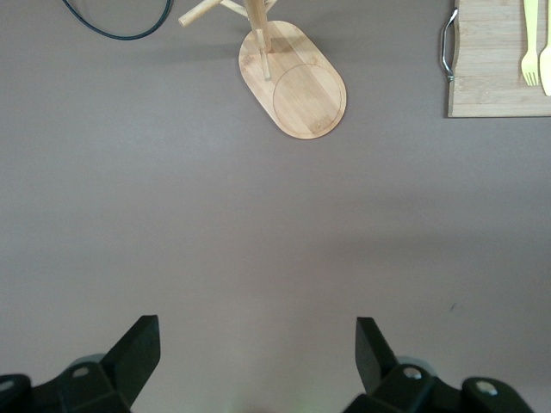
camera to the surface at column 386, row 333 distance pls
Report lengths in centimetres. Digits only.
Answer:
65.0
camera to the surface at column 227, row 291 distance pls
Report lengths in centimetres. Digits only.
Answer:
64.8
camera to the surface at column 312, row 313 distance pls
Report lengths in centimetres. Digits only.
Answer:
64.9
